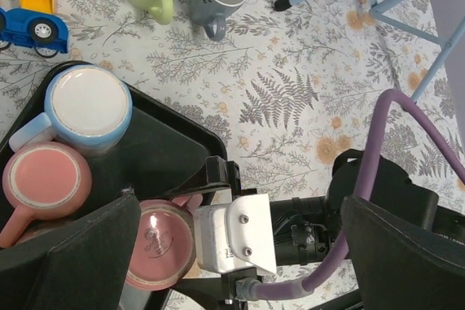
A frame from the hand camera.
How far are the pincers' tips from the pink mug seen at <46, 178>?
0.240 metres
How far away from the fingertips is the blue toy car seen at <24, 28>?
0.349 metres
Estimate how much forward motion is left before the fingertips come level with the black tray seen at <141, 166>.
0.195 metres
I'm aiming for the black tray seen at <141, 166>: left or right from here?
left
